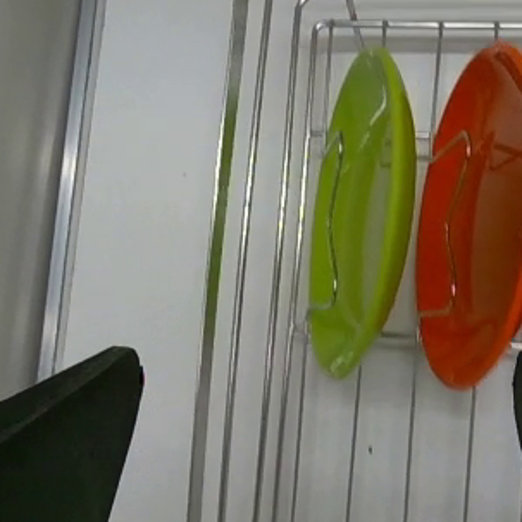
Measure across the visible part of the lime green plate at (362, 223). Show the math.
Real size ≈ 13.5 cm
Edge pixels: (340, 376), (386, 52)
Apparent size = √((386 − 340)² + (376 − 52)²) = 327 px
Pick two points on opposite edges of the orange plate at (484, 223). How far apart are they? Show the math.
Real size ≈ 14.1 cm
Edge pixels: (466, 386), (504, 44)
Apparent size = √((504 − 466)² + (386 − 44)²) = 344 px
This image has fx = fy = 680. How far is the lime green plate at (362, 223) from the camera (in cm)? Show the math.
Distance from the camera = focal length × real size ÷ apparent size = 680 × 13.5 ÷ 327 = 28.1 cm
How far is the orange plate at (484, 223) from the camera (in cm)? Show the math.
Distance from the camera = focal length × real size ÷ apparent size = 680 × 14.1 ÷ 344 = 27.9 cm
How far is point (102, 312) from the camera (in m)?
0.415
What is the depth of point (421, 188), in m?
0.381
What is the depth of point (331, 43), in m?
0.397
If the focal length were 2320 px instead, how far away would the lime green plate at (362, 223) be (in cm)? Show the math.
Distance from the camera = focal length × real size ÷ apparent size = 2320 × 13.5 ÷ 327 = 95.8 cm
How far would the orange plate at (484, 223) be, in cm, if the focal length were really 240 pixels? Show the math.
Distance from the camera = focal length × real size ÷ apparent size = 240 × 14.1 ÷ 344 = 9.8 cm
